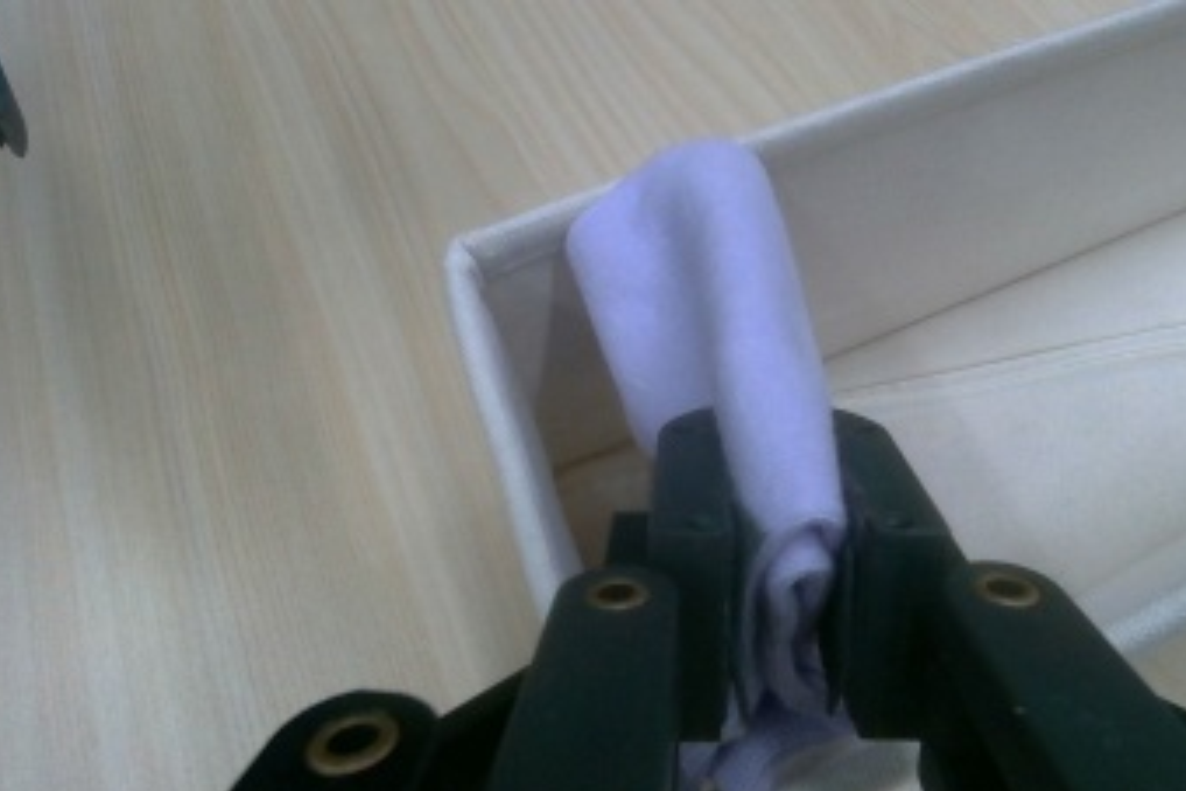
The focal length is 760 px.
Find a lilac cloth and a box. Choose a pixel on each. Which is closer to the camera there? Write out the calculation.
Lilac cloth: at (676, 243), depth ≈ 10.4 cm
Box: at (1114, 218), depth ≈ 22.9 cm
Comparison: 10.4 < 22.9
Answer: lilac cloth
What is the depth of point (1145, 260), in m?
0.24
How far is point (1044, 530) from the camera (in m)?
0.20
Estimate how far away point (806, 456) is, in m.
0.08
